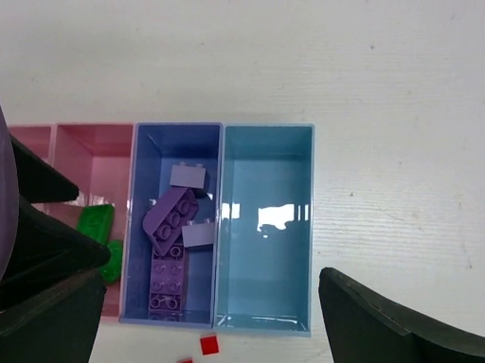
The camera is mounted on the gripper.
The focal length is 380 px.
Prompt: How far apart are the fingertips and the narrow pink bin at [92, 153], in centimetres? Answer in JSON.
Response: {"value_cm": 28.7}

